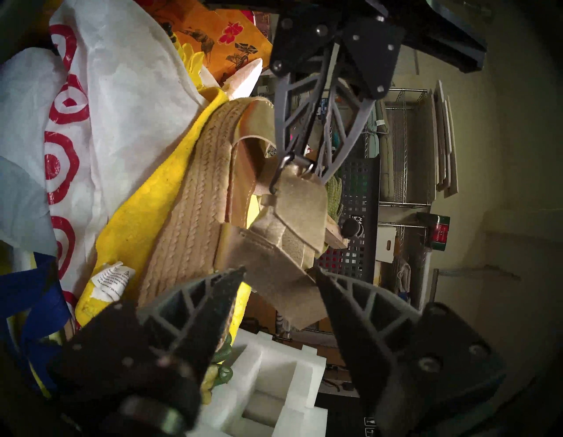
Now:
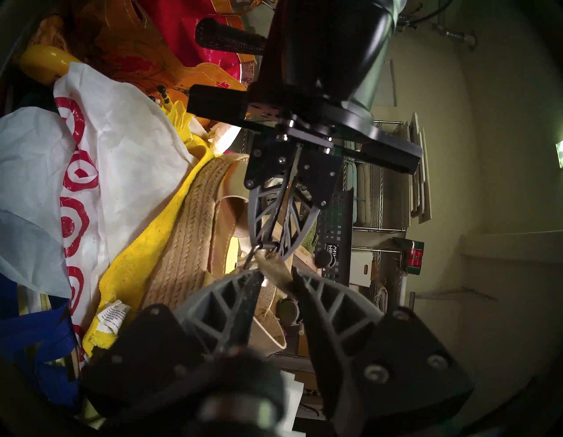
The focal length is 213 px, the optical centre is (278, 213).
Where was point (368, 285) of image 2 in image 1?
[390, 261]
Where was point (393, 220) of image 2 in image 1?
[418, 194]
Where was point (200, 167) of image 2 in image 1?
[212, 110]
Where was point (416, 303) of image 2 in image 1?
[439, 280]
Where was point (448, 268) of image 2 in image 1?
[472, 245]
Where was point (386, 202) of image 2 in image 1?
[410, 175]
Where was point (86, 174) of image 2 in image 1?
[75, 103]
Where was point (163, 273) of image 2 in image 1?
[172, 229]
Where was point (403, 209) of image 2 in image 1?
[429, 182]
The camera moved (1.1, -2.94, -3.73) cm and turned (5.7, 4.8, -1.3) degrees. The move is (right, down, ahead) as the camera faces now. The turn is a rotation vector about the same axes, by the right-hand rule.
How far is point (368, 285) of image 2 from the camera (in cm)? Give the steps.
In image 1: (390, 261)
Lens distortion: small
With the camera's turn undone = (390, 261) rotated by (-5.7, -4.8, 1.3) degrees = (370, 284)
Disparity in x = 370 - 368 = 2 px, too small to triangulate
Estimated depth ≈ 202.6 cm
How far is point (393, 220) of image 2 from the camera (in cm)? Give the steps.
In image 1: (418, 194)
Lens distortion: too large to triangulate
Estimated depth ≈ 227.4 cm
